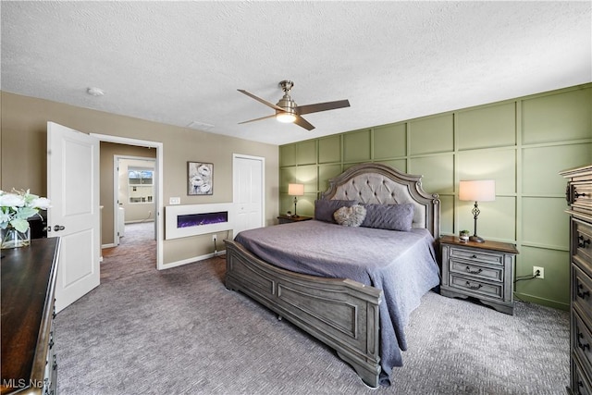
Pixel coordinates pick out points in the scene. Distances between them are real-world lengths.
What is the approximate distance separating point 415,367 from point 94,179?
13.8ft

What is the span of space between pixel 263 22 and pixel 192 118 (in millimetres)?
2465

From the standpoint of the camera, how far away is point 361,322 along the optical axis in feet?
5.42

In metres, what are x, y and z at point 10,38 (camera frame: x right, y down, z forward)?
(-2.10, -1.17, 1.69)

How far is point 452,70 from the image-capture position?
2.16 metres

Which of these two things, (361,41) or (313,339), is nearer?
(361,41)

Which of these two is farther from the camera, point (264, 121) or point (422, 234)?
point (264, 121)

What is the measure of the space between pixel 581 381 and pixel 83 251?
4.51 meters

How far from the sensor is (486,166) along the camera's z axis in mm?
2939

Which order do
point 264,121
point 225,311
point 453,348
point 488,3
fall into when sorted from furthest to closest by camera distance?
point 264,121, point 225,311, point 453,348, point 488,3

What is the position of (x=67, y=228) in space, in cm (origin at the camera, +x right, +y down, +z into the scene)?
(-265, 35, 266)

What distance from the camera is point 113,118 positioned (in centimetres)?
336

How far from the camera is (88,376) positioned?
1.65m

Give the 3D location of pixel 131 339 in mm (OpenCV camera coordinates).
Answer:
(-1456, 1263, 2037)

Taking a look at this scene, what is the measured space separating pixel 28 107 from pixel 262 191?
3704 millimetres

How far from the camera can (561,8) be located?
145 centimetres

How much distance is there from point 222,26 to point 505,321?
3.62m

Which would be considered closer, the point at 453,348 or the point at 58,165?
the point at 453,348

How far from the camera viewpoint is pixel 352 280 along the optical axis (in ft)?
5.67

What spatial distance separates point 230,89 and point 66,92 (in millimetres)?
1893

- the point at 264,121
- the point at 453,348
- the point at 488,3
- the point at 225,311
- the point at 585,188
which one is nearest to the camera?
the point at 585,188

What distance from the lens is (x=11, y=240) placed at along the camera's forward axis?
61.7 inches

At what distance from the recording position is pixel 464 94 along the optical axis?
2678 millimetres
